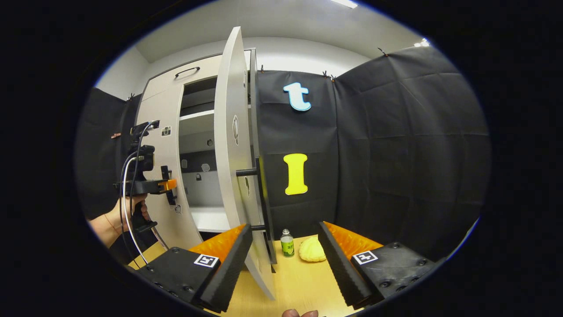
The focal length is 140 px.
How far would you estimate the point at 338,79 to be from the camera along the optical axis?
88.7cm

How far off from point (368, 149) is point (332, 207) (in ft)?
1.853

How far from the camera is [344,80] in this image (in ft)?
2.747

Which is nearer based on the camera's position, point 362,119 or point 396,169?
point 396,169

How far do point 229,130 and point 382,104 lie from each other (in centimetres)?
87.1

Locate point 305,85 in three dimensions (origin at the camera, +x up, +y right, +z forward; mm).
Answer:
(648, 174, 902)

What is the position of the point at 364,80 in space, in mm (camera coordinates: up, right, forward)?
(623, 552, 684)

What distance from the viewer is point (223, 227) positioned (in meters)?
0.431

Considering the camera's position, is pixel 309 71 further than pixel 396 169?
Yes

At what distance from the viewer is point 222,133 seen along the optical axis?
0.147 m

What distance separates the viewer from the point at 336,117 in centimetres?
96.8

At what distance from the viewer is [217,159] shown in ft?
0.485

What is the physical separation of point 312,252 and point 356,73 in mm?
1280

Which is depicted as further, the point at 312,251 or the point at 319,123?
the point at 319,123

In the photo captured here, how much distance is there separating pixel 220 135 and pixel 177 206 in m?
0.382

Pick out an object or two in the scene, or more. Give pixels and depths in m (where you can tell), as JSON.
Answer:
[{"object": "dark handle", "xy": [187, 70], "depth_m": 0.329}, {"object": "wooden table", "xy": [299, 286]}, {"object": "yellow bun", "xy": [311, 248], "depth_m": 0.558}, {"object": "small green-labelled bottle", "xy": [287, 243], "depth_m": 0.592}]

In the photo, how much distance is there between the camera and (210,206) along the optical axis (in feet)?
2.104

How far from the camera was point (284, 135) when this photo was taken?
2.908ft
